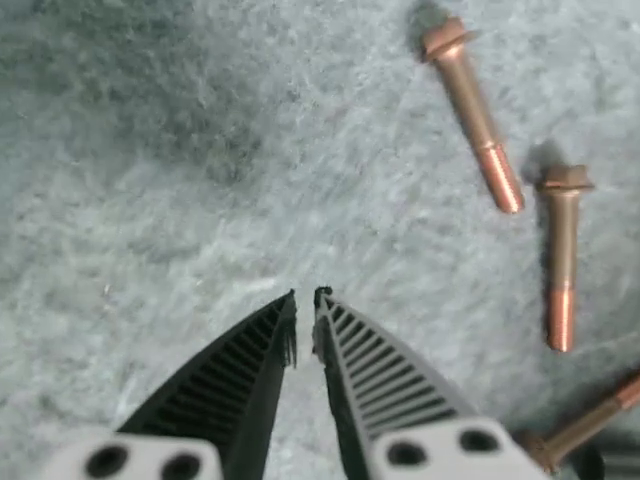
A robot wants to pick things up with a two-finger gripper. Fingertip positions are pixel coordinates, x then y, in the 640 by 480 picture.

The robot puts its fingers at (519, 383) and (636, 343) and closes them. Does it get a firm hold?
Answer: No

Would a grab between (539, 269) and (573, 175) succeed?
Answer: No

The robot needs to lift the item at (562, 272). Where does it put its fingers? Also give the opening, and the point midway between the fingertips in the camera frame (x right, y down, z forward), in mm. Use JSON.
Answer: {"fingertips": [[520, 267], [593, 253]], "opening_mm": 32, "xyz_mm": [95, 8, 182]}

